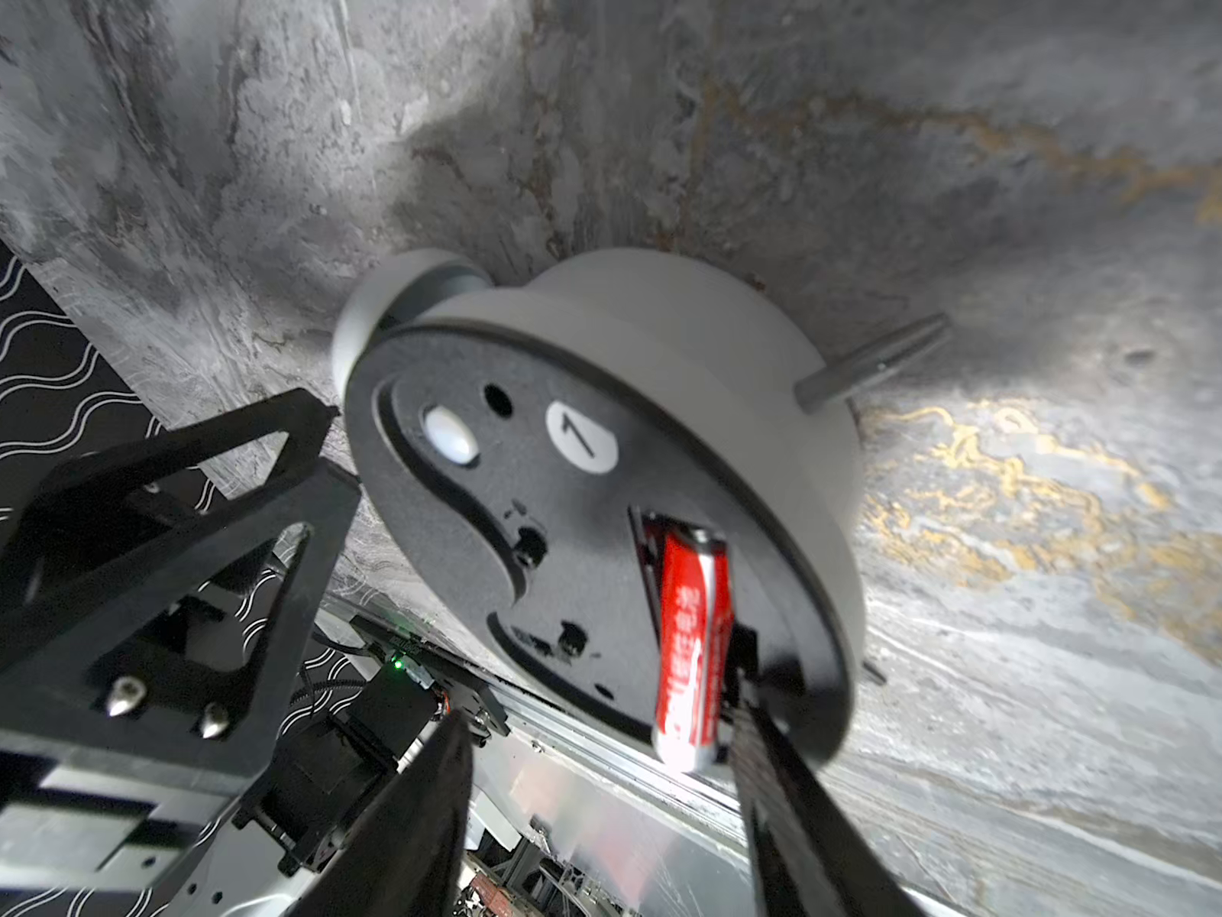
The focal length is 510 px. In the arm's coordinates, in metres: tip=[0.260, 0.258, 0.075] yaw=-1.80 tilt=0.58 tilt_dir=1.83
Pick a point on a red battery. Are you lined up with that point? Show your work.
Red battery: at (686, 636)
Where the gripper would land: (648, 672)
Error right in the image ≈ 0.006 m
Error up in the image ≈ 0.016 m
Image right, in the arm's axes = (cos(yaw), sin(yaw)) = (cos(-1.80), sin(-1.80)) = (-0.227, -0.974)
Image up, in the arm's axes = (-sin(yaw), cos(yaw)) = (0.974, -0.227)
Move = error right * image right + error up * image up = 0.006 * (-0.227, -0.974) + 0.016 * (0.974, -0.227) = (0.014, -0.009) m
New position = tip + move = (0.260, 0.258) + (0.014, -0.009) = (0.274, 0.249) m
Distance to move = sqrt(0.014^2 + (-0.009)^2) = 0.017 m
Lined up (within 0.02 m)? 0.017 < 0.02, so yes
